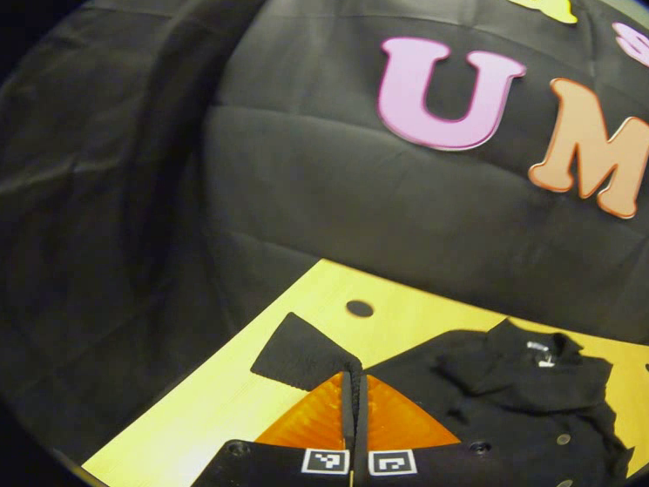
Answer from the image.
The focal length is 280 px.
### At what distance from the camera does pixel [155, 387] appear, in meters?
0.57 meters

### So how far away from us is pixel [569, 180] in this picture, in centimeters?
40 centimeters

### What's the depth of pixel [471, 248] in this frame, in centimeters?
54 centimeters

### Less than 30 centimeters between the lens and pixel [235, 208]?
No

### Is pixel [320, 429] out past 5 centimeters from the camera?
Yes

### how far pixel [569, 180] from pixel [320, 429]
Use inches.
25 inches

